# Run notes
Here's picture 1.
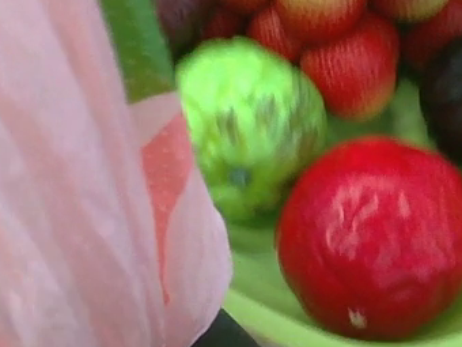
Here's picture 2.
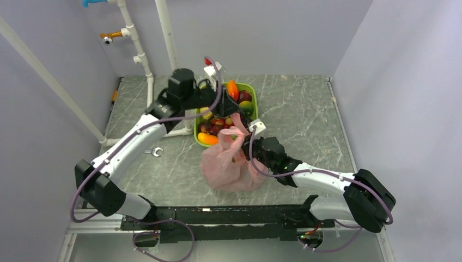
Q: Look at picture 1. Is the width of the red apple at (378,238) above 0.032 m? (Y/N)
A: Y
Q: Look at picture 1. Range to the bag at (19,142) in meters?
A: approx. 0.067 m
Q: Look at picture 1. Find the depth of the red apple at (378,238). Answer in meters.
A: approx. 0.195 m
